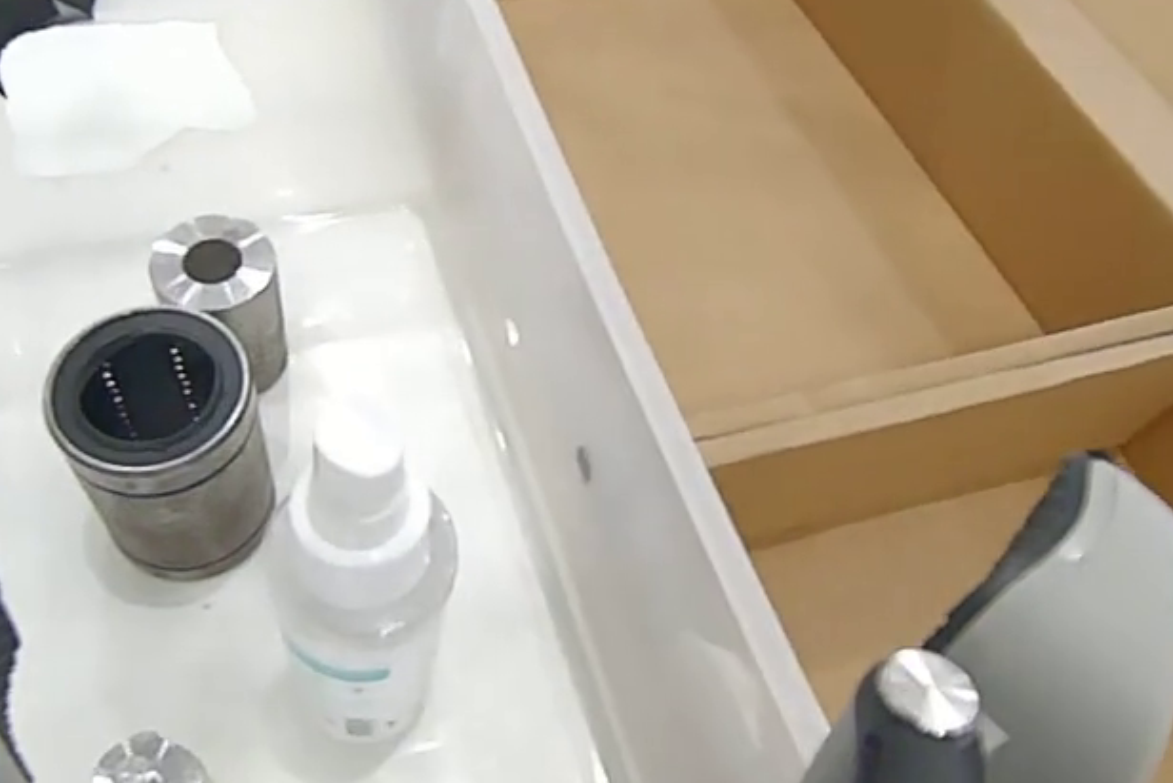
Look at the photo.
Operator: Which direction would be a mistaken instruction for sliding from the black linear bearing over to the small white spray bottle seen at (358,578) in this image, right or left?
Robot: left
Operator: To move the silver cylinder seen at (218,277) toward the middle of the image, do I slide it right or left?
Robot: right
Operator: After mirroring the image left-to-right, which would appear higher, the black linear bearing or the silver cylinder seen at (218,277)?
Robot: the silver cylinder
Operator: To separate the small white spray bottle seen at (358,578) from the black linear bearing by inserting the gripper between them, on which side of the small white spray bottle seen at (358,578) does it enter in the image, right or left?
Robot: left
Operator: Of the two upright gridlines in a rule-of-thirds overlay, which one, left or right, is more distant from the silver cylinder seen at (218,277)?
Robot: right
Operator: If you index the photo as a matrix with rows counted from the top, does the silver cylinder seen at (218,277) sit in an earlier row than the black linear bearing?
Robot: yes
